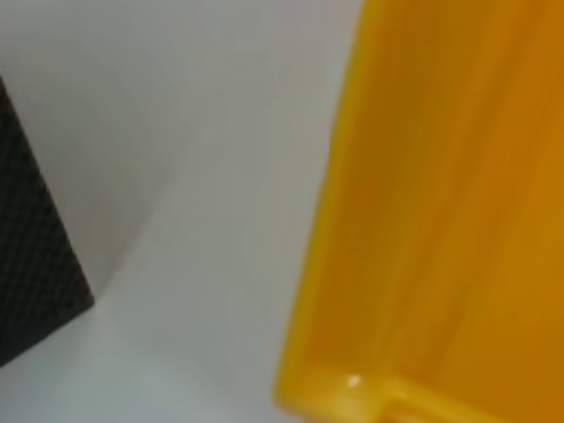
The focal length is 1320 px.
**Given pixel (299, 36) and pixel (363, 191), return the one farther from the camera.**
pixel (299, 36)

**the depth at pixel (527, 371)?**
23.3 cm

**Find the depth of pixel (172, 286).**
24.3 cm

